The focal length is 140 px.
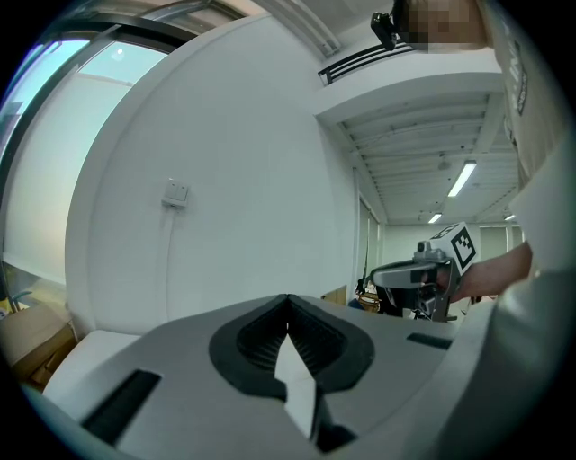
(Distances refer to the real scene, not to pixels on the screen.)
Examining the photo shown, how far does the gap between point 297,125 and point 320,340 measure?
3.862ft

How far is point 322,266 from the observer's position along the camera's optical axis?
3.440 ft

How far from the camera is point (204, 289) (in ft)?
1.478

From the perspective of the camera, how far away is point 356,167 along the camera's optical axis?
1841 mm

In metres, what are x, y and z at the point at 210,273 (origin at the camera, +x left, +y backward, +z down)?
(0.299, -0.472, 0.170)

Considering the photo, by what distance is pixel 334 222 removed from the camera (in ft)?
3.999

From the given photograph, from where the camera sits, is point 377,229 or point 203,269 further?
point 377,229

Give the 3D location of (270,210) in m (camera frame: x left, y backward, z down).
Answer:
(0.087, -0.691, -0.099)

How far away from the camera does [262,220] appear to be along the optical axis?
0.655m

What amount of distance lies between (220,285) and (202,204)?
1.072ft

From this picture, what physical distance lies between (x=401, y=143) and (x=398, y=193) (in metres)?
1.699

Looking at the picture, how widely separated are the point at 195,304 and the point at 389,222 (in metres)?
5.784

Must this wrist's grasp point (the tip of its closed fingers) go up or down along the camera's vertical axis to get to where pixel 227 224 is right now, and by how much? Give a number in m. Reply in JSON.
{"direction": "up", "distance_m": 0.077}

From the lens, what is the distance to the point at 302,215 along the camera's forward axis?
88.1cm

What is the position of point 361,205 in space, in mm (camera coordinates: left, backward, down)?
(-1579, -2665, -527)

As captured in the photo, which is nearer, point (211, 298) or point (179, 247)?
point (179, 247)

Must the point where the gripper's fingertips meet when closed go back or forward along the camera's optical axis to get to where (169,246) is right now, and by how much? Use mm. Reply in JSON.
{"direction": "forward", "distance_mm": 263}

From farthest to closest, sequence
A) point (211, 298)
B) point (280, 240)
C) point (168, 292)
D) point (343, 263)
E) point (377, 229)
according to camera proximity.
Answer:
point (377, 229), point (343, 263), point (280, 240), point (211, 298), point (168, 292)

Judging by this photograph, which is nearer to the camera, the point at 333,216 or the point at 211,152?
the point at 211,152

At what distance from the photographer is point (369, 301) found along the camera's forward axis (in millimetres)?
1535

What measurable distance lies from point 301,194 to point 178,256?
0.745 m

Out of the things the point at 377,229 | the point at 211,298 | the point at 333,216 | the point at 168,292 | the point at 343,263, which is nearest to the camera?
the point at 168,292

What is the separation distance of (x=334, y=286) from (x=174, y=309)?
4.025 ft

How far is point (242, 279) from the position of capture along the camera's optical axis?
1.864 ft

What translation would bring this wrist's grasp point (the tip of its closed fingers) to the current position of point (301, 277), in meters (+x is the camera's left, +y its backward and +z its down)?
(-0.081, -0.742, 0.255)

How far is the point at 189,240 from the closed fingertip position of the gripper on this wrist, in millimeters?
476

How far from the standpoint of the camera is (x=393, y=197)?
284.2 cm
